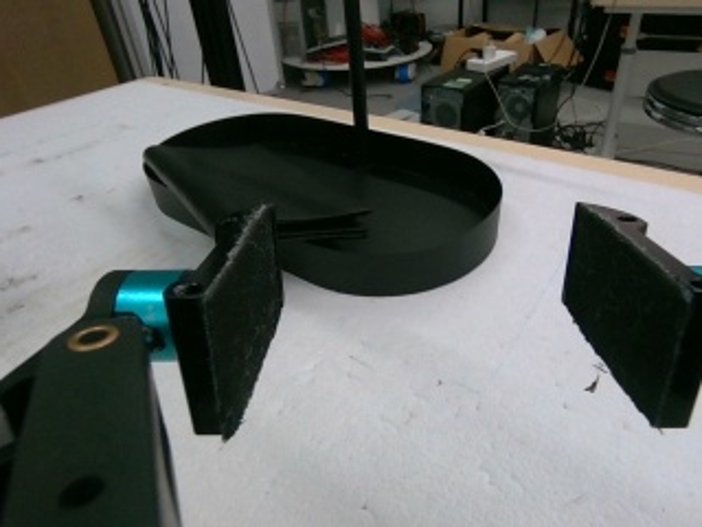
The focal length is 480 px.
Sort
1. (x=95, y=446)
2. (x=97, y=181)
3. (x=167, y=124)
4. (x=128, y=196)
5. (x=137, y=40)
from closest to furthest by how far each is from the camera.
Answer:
1. (x=95, y=446)
2. (x=128, y=196)
3. (x=97, y=181)
4. (x=167, y=124)
5. (x=137, y=40)

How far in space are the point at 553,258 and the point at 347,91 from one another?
2.732 metres

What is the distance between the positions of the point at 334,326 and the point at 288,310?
3.0cm

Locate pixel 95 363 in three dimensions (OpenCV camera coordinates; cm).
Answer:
(-3.4, 1.3, 6.6)

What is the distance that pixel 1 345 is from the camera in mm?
268

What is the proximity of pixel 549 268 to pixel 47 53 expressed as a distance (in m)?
1.998

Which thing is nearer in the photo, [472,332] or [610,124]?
[472,332]

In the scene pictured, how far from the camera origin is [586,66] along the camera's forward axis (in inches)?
103.31

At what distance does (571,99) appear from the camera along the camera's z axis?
8.050 feet

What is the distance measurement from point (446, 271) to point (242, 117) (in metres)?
0.282

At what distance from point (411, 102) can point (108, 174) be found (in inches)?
88.48

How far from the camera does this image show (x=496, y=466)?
0.181 metres

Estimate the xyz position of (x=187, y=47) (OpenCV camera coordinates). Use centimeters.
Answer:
(-63.6, -84.7, 190.9)

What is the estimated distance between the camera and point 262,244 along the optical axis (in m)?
0.098

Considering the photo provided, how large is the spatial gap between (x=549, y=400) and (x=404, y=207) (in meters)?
0.184

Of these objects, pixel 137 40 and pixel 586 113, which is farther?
pixel 586 113

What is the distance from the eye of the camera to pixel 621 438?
185 mm

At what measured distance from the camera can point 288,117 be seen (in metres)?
0.448

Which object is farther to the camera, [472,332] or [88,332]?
[472,332]

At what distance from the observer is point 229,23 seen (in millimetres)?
1436

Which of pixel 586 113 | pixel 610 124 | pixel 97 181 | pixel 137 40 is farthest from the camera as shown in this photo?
pixel 586 113

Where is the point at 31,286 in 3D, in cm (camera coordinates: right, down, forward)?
(-19.9, 1.4, 31.2)

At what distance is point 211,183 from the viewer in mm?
304
